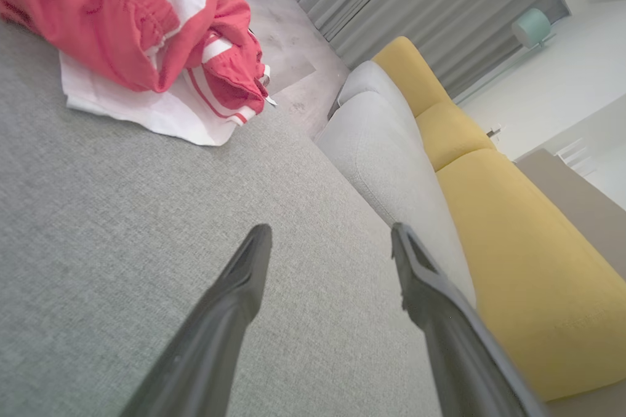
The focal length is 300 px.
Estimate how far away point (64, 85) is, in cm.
16.0
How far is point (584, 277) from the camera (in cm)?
74.5
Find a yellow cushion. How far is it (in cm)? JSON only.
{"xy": [560, 310], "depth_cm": 72.4}
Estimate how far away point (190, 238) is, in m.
0.18
